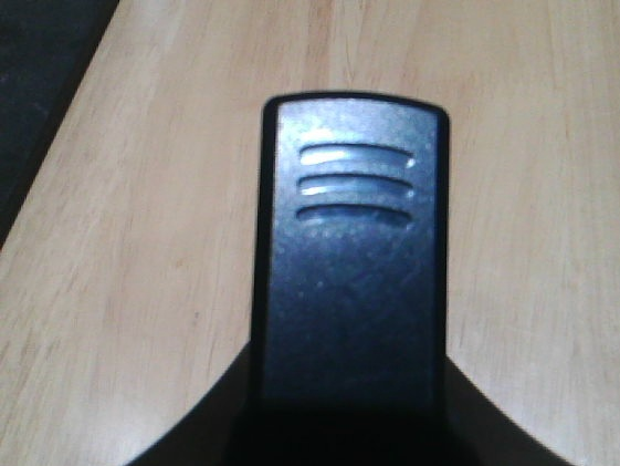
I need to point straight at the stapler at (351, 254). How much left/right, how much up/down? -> 0.1 cm to the right, then 4.1 cm up
